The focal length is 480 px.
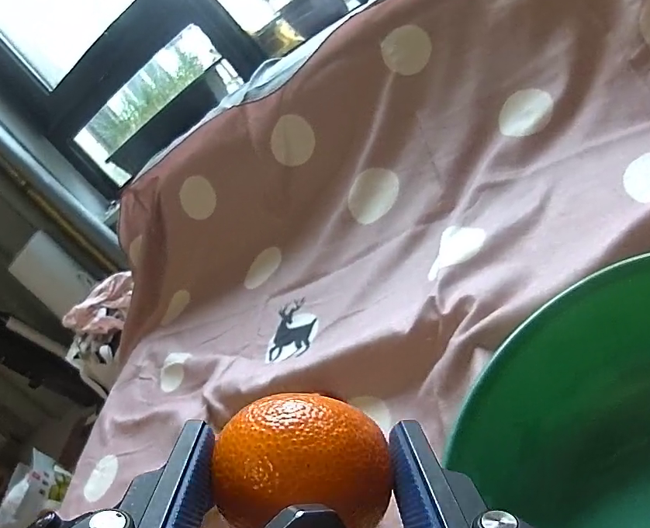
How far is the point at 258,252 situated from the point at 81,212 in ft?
2.75

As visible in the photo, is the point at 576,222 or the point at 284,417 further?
the point at 576,222

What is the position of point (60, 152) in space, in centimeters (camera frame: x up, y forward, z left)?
(38.6, 137.8, 86.1)

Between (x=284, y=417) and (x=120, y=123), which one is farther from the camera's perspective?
(x=120, y=123)

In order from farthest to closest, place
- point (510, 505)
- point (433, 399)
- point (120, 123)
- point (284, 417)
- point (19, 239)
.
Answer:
point (120, 123) → point (19, 239) → point (433, 399) → point (510, 505) → point (284, 417)

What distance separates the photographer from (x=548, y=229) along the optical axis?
1.214ft

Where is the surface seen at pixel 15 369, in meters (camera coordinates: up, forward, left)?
(-0.319, 1.278, 0.996)

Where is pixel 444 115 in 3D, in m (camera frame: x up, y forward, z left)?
(0.173, 0.523, -0.138)

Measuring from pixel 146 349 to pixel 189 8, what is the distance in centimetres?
91.2

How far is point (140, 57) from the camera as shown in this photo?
3.966 feet

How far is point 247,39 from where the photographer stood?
1.18 m

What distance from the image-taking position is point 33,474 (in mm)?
937

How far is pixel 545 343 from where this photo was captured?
222 mm

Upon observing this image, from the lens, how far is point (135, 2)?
3.598 feet

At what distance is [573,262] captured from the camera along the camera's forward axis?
312 millimetres

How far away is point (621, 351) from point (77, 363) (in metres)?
0.93

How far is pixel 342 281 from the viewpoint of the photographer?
51.9 centimetres

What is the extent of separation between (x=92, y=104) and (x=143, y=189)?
30.80 inches

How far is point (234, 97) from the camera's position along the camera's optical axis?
72.4 centimetres

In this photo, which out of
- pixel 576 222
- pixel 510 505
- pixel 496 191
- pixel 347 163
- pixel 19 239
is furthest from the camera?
pixel 19 239

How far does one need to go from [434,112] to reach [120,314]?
679mm

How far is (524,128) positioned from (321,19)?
987mm

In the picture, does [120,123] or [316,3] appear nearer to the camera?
[316,3]
